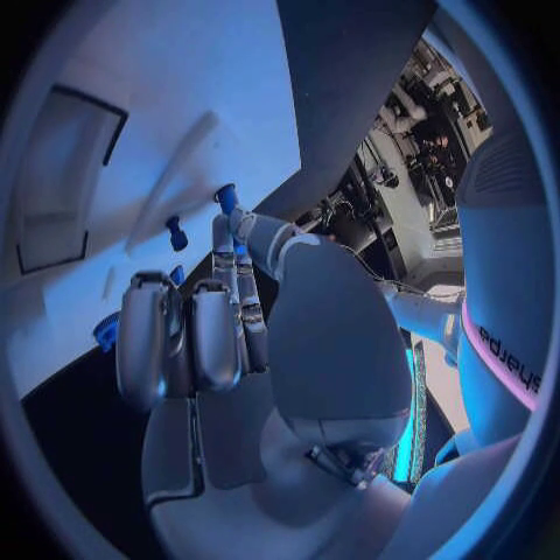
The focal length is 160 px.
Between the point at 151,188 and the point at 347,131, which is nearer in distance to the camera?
the point at 151,188

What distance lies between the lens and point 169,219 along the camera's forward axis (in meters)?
0.106

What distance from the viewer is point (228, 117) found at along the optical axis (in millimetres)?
73

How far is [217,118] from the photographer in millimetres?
69

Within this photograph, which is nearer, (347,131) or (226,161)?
(226,161)

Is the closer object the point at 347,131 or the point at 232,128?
the point at 232,128

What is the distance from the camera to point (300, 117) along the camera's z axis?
11.2cm

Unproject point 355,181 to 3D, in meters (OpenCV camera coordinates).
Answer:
(0.286, -0.284, 0.490)

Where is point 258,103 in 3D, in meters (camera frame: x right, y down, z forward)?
(-0.012, -0.090, 0.076)

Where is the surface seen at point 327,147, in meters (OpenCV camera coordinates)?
(0.078, -0.161, 0.202)

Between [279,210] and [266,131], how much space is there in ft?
0.790

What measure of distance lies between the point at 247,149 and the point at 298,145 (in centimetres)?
7.3

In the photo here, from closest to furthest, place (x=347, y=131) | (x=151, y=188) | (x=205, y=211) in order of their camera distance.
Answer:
1. (x=151, y=188)
2. (x=205, y=211)
3. (x=347, y=131)

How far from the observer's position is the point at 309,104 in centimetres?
10.2

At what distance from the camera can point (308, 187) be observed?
33.0cm

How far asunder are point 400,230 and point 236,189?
3297 millimetres

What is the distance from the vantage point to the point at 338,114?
137mm

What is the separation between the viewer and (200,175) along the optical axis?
0.097 m

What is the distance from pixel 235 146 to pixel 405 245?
11.219 ft

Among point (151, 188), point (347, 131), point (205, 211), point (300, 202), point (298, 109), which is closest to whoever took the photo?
point (151, 188)

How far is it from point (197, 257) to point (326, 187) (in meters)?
0.402

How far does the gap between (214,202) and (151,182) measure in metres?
0.071

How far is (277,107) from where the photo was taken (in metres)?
0.088
